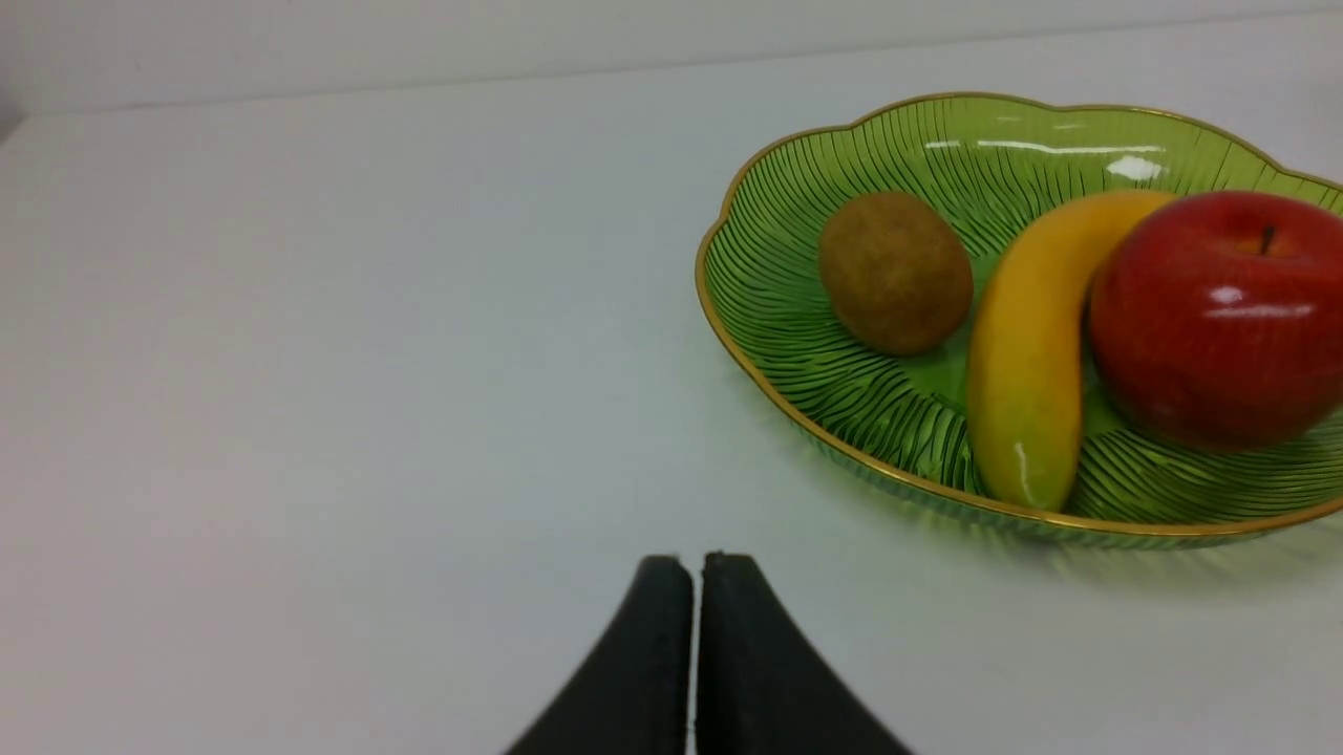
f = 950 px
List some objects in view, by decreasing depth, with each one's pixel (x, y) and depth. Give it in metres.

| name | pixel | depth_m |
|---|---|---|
| green bowl | [990, 165] | 0.420 |
| brown round fruit | [893, 272] | 0.328 |
| yellow banana | [1024, 408] | 0.293 |
| red apple | [1216, 324] | 0.275 |

